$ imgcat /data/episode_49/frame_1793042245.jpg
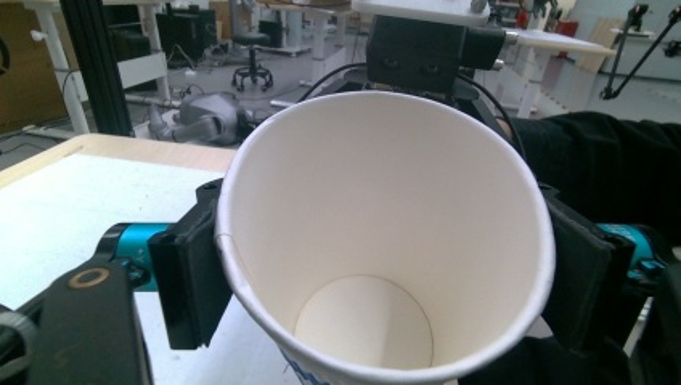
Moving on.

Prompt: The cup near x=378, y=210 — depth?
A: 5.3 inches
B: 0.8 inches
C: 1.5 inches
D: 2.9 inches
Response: A

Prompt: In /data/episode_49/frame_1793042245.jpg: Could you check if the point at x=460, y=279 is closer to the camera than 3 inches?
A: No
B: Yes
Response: A

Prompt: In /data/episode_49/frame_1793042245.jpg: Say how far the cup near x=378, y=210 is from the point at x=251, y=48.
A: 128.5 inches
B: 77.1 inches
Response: A

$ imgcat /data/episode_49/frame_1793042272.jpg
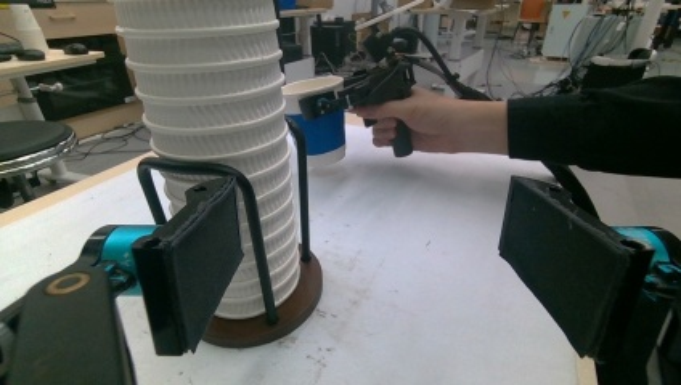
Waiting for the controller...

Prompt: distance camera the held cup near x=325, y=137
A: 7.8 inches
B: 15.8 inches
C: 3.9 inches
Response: B

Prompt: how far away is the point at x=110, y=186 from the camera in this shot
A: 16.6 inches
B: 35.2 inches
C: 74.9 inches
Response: A

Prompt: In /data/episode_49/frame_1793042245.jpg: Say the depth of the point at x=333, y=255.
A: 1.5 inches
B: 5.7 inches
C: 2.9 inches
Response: B

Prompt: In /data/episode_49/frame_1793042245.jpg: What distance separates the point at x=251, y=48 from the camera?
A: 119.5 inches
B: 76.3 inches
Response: A

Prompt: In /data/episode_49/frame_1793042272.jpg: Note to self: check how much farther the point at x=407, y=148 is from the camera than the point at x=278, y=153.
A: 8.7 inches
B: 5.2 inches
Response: A

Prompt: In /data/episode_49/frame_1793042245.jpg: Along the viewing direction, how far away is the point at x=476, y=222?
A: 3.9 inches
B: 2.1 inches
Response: A

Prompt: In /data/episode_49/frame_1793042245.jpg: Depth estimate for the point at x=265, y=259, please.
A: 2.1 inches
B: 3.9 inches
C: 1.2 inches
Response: B

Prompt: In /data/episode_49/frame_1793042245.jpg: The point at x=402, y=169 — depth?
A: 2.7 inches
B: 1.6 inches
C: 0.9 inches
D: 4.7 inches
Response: D

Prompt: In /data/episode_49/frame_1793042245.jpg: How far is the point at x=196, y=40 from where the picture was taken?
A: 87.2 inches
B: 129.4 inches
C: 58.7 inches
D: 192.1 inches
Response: B

